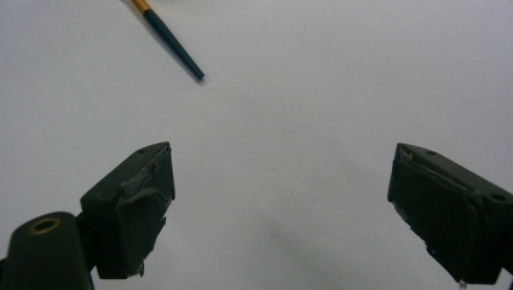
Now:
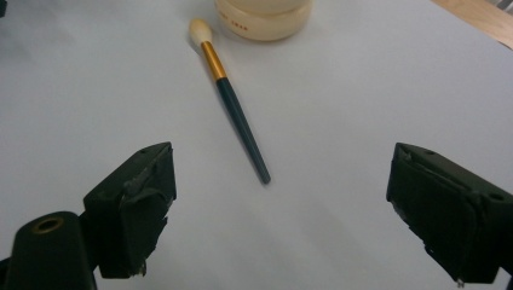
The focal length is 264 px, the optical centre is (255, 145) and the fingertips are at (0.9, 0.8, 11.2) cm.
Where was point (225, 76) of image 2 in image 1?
[150, 8]
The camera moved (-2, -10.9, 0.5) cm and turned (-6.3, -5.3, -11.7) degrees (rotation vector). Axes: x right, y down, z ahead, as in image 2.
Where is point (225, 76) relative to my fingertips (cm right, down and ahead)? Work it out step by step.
In image 1: (150, 8)
Lens distortion: small
With the camera's turn undone = (150, 8) rotated by (6.3, 5.3, 11.7) degrees = (205, -44)
Disparity in y = -44 − 76 = -120 px
Pixels from centre = -44 − 145 = -189 px
Depth = (focal length × move down − pixels from centre × move ahead) / disparity = (264 × (-10.9) − (-189) × 0.5) / (-120) = (-2877.6 − (-94.5)) / (-120) = -2783.1 / (-120) = 23.2 cm
Right of the camera = (x − centre x) × depth / focal length = (225 − 255) × 23.2 / 264 = -2.6 cm
Down from the camera = (y − centre y) × depth / focal length = (76 − 145) × 23.2 / 264 = -6.1 cm
From the fingertips = (right, down, depth) − fingertips = (-2.6, -6.1, 23.2) − (0.9, 0.8, 11.2) = (-3.5, -6.9, 12.0) cm
Between the fingers? no
